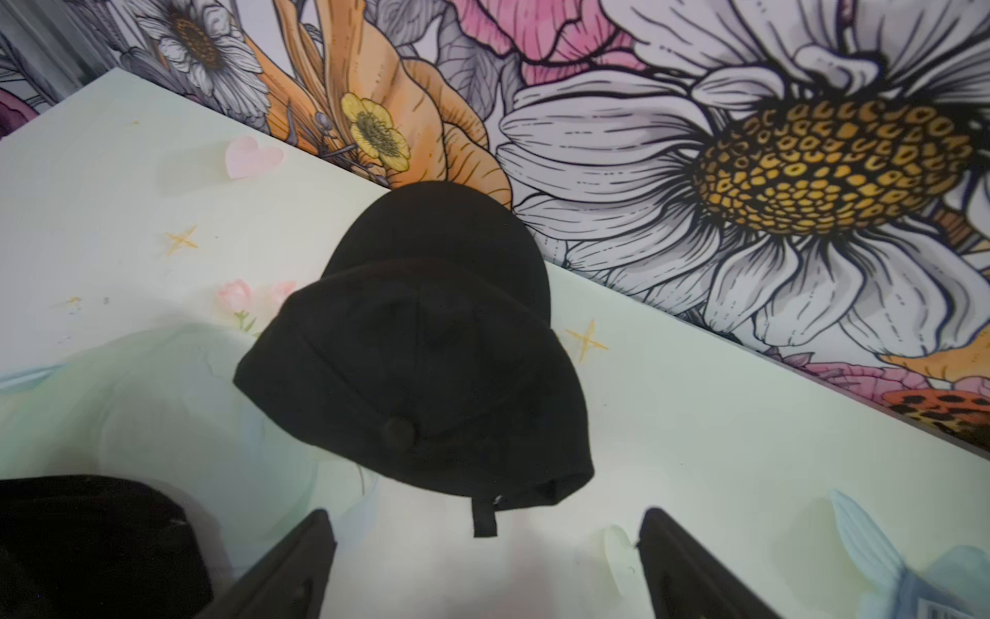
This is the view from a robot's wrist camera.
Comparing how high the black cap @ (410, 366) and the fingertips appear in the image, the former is higher.
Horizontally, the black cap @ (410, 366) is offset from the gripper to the left.
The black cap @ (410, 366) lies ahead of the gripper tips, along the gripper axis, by 8.8 centimeters.
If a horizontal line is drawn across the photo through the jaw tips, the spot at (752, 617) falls below it.
